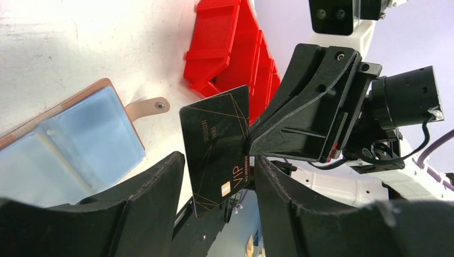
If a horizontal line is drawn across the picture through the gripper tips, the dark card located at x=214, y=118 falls above it.
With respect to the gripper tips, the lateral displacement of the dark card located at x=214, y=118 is 0.2 cm to the left.
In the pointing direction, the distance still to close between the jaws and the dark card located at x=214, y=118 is 1.6 cm.
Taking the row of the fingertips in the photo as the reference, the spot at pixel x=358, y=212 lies below it.
